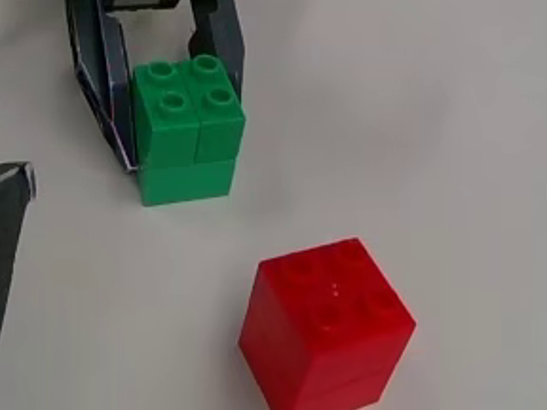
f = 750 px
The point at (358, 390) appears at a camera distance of 204 millimetres.
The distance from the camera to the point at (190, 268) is 239 millimetres.
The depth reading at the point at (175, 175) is 245 millimetres.
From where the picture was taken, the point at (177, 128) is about 228 millimetres away.
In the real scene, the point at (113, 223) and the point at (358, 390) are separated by 97 millimetres, point to point.
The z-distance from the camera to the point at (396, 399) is 220 millimetres.
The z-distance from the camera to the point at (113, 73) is 248 millimetres.
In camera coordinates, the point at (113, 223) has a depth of 247 millimetres.
